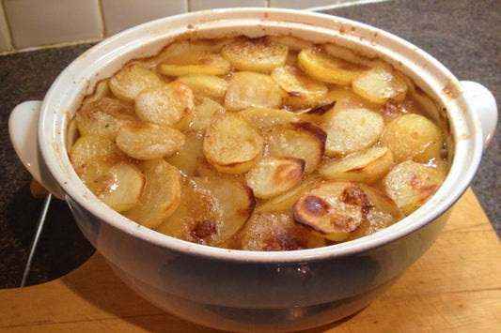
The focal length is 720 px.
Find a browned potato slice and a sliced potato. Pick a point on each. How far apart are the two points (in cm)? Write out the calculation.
Browned potato slice: at (210, 211), depth ≈ 41.9 cm
Sliced potato: at (333, 208), depth ≈ 41.4 cm
Difference in the image plane ≈ 7.1 cm
Depth difference = 41.9 - 41.4 = 0.5 cm
Total distance = sqrt(difference in the image plane^2 + depth difference^2) = sqrt(7.1^2 + 0.5^2) = 7.1 cm
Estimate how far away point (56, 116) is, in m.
0.443
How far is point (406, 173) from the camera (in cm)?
44.9
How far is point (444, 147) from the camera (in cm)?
47.7
